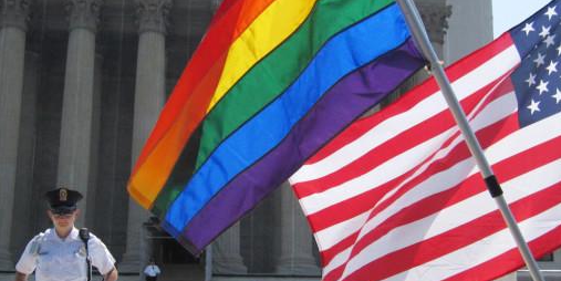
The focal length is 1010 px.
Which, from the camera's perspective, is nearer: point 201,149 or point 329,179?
point 201,149

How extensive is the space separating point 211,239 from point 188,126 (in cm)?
79

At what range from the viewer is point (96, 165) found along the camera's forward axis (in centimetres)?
4675

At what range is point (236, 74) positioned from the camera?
640 centimetres

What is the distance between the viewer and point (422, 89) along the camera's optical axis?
7205mm

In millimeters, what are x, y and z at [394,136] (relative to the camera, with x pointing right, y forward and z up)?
(829, 7303, 28)

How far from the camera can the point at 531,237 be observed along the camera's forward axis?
20.6ft

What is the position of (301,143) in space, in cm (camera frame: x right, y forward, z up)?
(13, 608, -2)

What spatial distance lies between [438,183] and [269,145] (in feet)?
4.20

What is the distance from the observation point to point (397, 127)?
7.30 m

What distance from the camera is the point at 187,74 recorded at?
21.8 ft

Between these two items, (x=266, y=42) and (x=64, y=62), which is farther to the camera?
(x=64, y=62)

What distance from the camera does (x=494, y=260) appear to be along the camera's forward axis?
6340 millimetres

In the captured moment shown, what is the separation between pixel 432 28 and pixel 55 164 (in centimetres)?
1909

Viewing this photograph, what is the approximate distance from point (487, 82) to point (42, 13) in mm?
38959

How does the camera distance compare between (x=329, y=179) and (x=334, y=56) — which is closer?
(x=334, y=56)

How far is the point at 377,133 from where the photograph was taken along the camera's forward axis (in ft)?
24.4

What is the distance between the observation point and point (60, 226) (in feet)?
24.4

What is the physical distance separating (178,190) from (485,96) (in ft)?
7.17

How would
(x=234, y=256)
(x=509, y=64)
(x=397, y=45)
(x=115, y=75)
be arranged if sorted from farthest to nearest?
(x=115, y=75), (x=234, y=256), (x=509, y=64), (x=397, y=45)

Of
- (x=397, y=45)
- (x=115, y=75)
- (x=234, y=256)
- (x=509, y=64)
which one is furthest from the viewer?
(x=115, y=75)

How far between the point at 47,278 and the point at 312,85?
2533 mm

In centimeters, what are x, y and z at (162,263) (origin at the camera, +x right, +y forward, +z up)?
(-497, 4280, -518)
